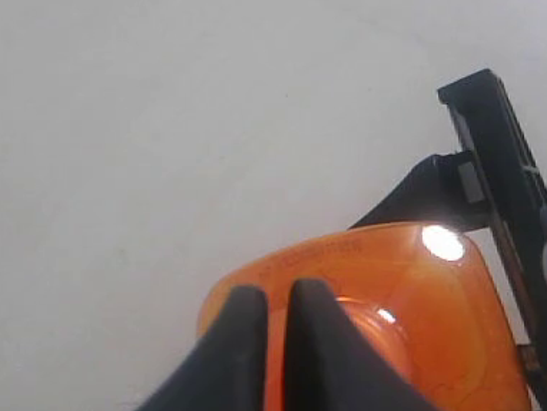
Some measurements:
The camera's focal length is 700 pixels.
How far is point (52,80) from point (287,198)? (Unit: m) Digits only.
0.16
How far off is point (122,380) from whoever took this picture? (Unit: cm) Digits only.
37
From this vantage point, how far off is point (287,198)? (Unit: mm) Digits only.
402
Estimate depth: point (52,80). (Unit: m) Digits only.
0.43
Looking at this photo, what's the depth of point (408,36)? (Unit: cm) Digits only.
43
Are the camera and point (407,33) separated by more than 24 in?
no
